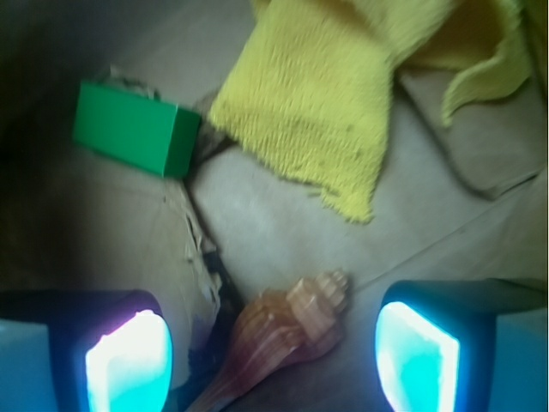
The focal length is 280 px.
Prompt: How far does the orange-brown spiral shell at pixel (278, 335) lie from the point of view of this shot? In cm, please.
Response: 9.0 centimeters.

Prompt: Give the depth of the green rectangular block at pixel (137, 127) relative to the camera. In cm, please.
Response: 11.8 centimeters.

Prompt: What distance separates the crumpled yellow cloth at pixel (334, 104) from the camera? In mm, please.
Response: 106 millimeters.

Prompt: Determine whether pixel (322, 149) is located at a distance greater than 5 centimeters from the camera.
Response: Yes.

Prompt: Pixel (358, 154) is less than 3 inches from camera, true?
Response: No.

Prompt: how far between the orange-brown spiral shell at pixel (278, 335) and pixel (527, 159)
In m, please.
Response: 0.115 meters.

